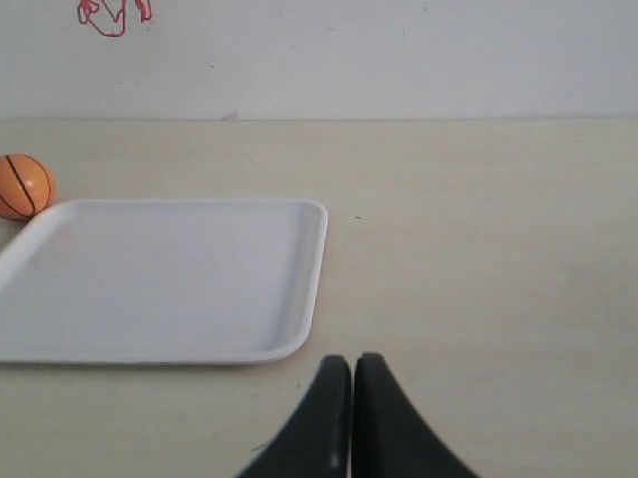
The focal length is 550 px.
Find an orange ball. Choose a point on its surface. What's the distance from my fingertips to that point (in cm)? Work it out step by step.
Where the fingertips would meet: at (353, 394), depth ~ 12.0 cm
Orange ball: at (26, 182), depth ~ 49.0 cm
Ahead = object depth - fingertip depth = 49.0 - 12.0 = 37.0 cm
Right of the fingertips ~ -28.8 cm
Down from the fingertips ~ -8.8 cm
Total distance = sqrt(ahead**2 + right**2 + down**2) = sqrt(37.0**2 + (-28.8)**2 + (-8.8)**2) = 47.7 cm
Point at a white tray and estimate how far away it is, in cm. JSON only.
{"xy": [108, 281], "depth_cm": 43.2}
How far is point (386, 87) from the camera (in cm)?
64.5
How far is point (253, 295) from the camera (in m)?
0.412
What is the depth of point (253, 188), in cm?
54.7
